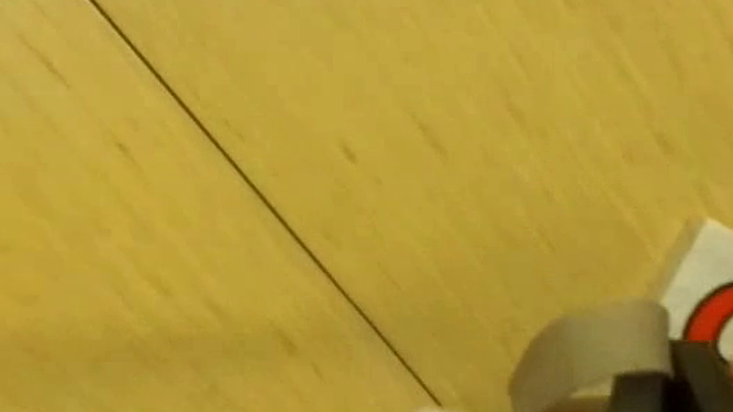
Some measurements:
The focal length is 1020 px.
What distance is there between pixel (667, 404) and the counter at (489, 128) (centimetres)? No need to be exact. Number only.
10
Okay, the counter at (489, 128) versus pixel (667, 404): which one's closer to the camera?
pixel (667, 404)
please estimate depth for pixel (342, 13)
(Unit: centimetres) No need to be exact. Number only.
23
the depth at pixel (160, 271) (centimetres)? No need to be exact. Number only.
23
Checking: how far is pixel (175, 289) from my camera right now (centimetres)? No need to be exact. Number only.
24
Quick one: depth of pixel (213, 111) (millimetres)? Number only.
230
